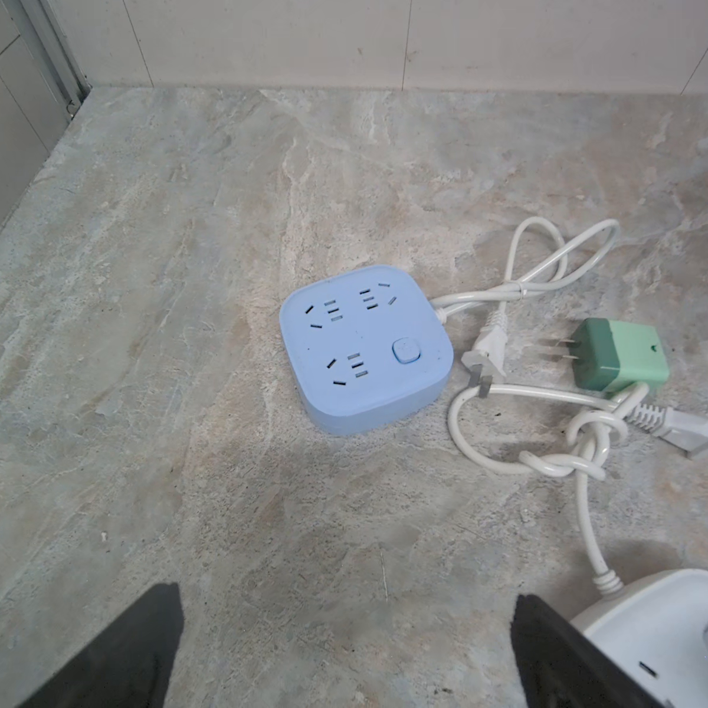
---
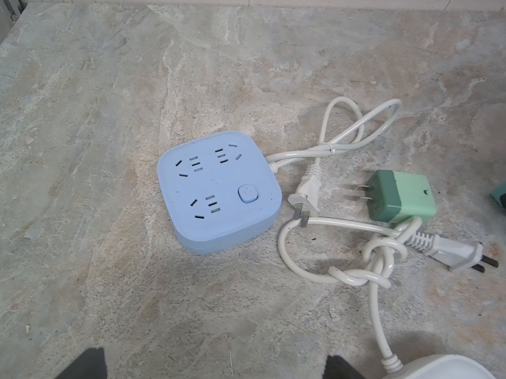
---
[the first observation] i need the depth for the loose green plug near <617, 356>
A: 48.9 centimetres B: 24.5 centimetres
B
